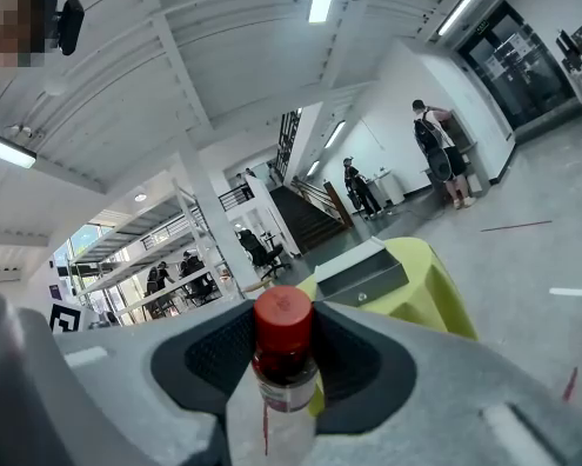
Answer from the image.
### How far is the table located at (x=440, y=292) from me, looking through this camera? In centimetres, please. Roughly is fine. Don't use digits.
Thirty-nine centimetres

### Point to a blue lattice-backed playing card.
Not found

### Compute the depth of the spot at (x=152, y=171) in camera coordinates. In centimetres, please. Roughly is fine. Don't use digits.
Two hundred seven centimetres

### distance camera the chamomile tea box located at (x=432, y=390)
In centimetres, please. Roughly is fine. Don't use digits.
Not visible

